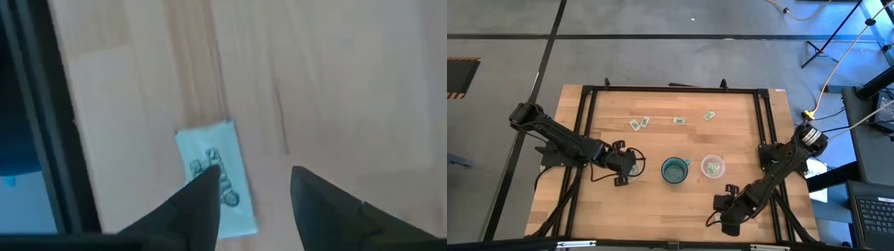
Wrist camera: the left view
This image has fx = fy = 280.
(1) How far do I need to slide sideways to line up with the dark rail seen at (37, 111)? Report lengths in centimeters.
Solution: left 11.2 centimeters
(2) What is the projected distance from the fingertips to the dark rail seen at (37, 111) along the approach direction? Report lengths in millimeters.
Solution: 41 millimeters
